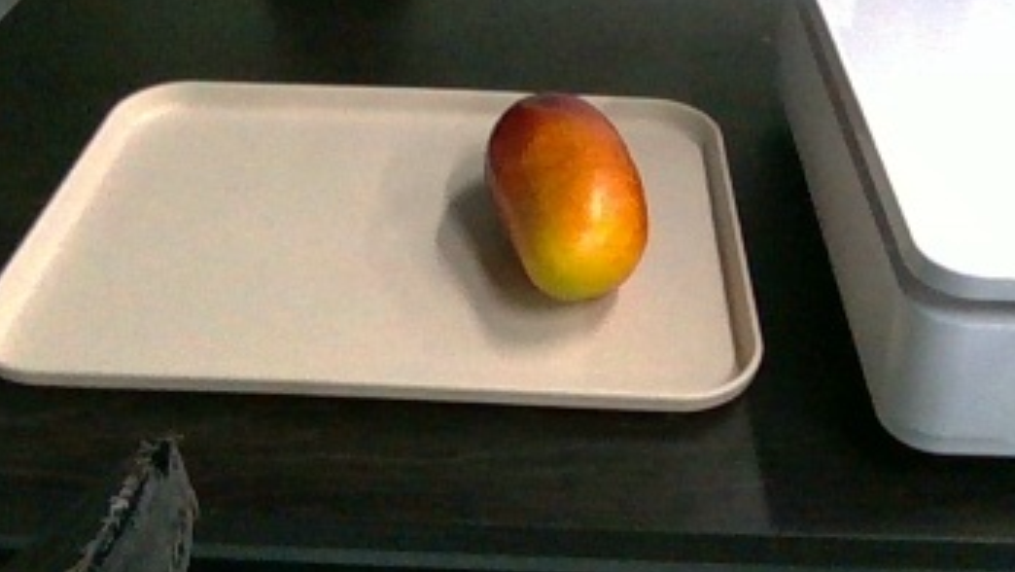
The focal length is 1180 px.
The camera sees the mango at a depth of 46.6 cm.
The mango measures 5.7 cm across.
Looking through the camera, the shallow beige tray is about 51.3 cm away.
